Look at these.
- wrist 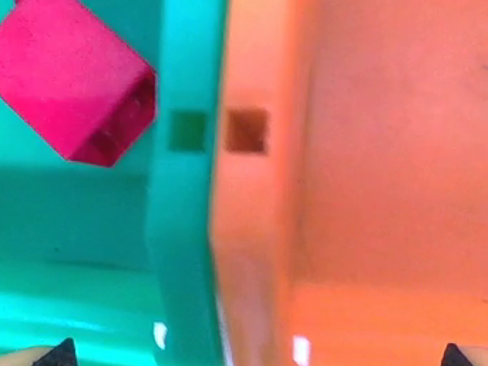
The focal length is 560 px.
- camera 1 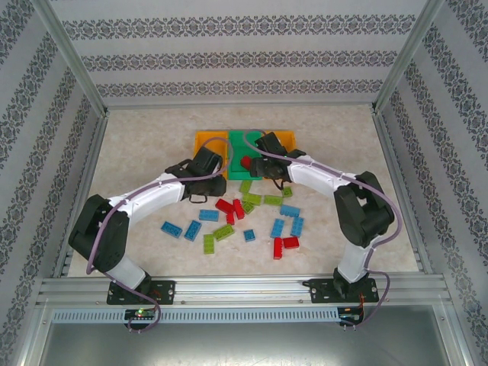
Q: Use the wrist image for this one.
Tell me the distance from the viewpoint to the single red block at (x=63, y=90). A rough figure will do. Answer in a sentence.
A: I'd say 5 inches.
